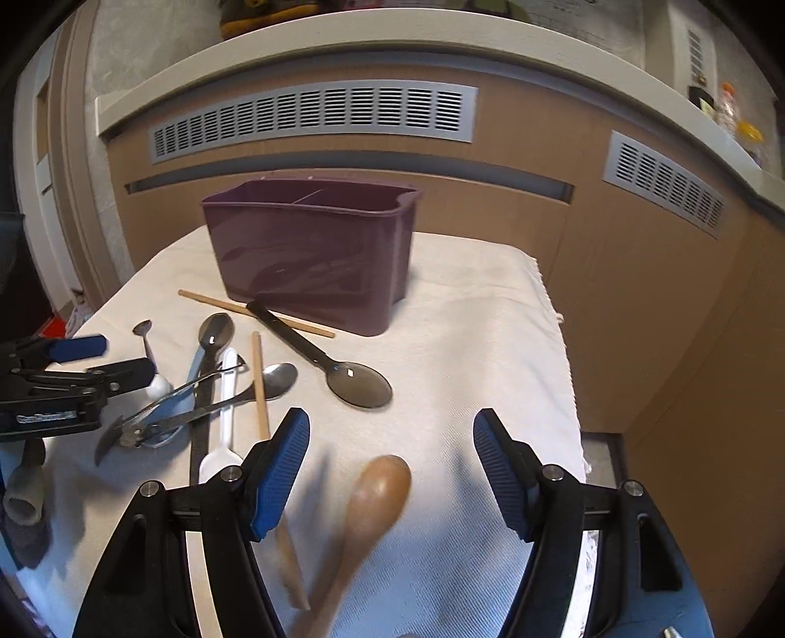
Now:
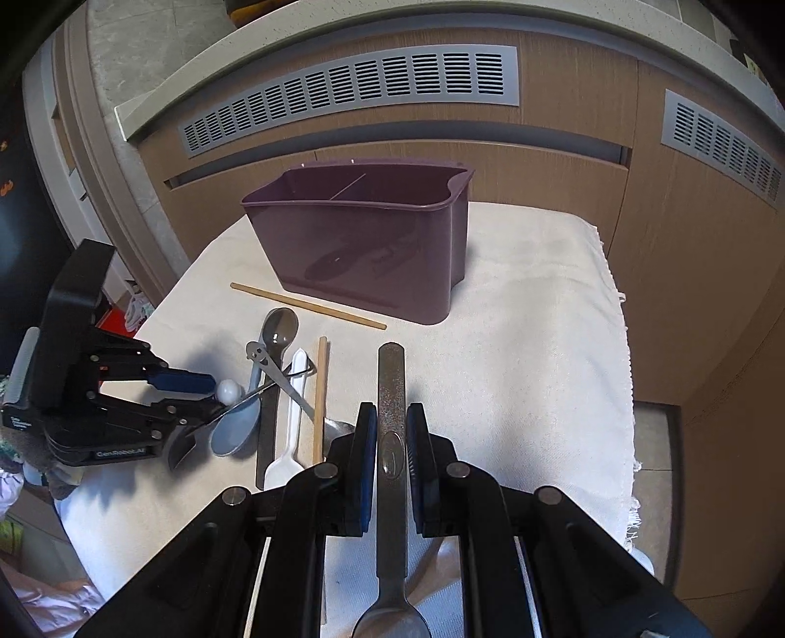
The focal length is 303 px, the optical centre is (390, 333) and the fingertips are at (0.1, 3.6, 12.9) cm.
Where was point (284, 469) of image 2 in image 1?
[220, 462]
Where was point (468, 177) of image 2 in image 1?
[417, 196]
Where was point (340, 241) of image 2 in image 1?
[287, 251]
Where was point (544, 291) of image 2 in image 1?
[485, 308]
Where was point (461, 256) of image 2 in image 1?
[403, 277]
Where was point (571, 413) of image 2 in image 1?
[516, 414]
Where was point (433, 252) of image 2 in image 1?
[377, 266]
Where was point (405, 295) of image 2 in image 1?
[346, 308]
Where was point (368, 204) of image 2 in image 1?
[321, 209]
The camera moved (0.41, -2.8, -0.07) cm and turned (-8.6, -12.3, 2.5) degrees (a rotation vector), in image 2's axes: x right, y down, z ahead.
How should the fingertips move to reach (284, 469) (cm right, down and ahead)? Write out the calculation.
In image 1: (220, 462)
Lens distortion: too large to triangulate
Depth ~ 16.8 cm
Right of the camera ~ -6.6 cm
Down from the camera ~ 8.5 cm
From the fingertips = (right, down, depth) - fingertips = (-6.6, 8.5, 16.8) - (0.1, 3.6, 12.9) = (-6.7, 4.9, 3.9) cm
Between the fingers? no
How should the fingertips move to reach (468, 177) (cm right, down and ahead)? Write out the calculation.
In image 1: (417, 196)
Lens distortion: too large to triangulate
Depth ~ 19.0 cm
Right of the camera ~ 5.6 cm
Down from the camera ~ -11.1 cm
From the fingertips = (right, down, depth) - fingertips = (5.6, -11.1, 19.0) - (0.1, 3.6, 12.9) = (5.5, -14.7, 6.1) cm
Between the fingers? no
